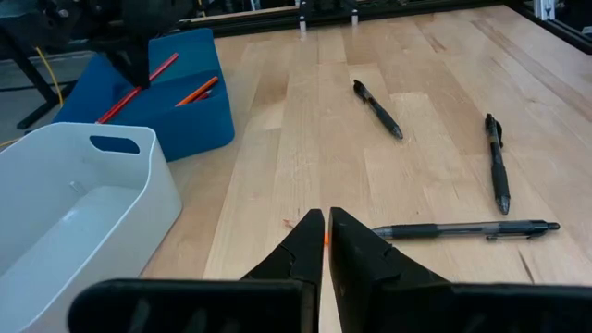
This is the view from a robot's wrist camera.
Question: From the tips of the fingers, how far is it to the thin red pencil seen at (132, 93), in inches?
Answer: 14.2 in

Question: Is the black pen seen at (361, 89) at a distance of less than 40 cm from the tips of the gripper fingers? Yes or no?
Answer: Yes

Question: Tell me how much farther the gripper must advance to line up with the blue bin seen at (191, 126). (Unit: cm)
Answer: 22.7 cm

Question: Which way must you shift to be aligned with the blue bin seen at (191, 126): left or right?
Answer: Left

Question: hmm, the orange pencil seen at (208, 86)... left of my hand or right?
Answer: Left

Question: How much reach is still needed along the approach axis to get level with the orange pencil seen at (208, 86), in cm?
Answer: 37.8 cm

